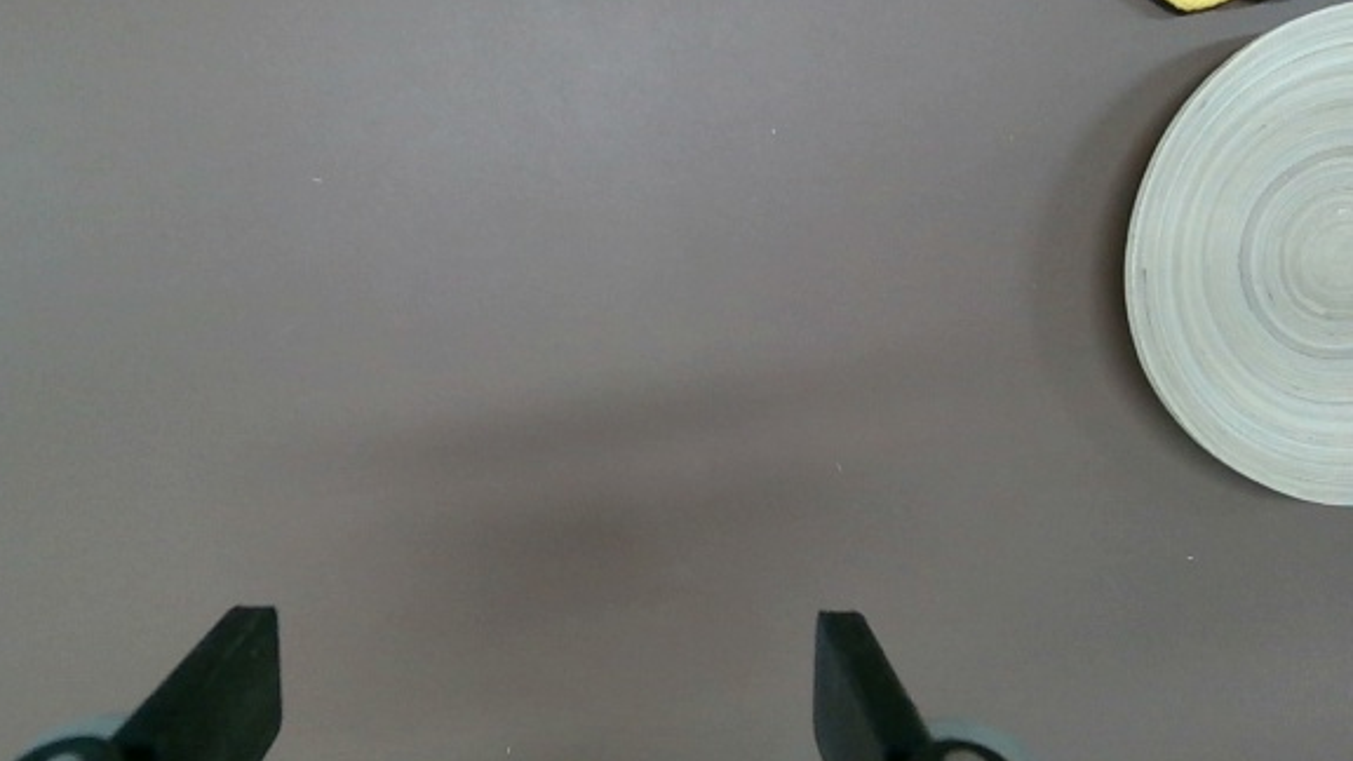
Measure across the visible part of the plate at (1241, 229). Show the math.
Real size ≈ 25.5 cm
Opposite edges: (1239, 52), (1239, 470)
Apparent size = 470 − 52 = 418 px
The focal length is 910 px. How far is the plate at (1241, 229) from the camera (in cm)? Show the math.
Distance = focal length × real size / apparent size = 910 × 25.5 / 418 = 55.5 cm
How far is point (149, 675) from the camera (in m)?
0.585
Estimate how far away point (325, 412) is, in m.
0.568
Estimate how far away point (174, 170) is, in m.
0.555
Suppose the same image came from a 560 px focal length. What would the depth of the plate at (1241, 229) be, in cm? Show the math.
Distance = focal length × real size / apparent size = 560 × 25.5 / 418 = 34.2 cm
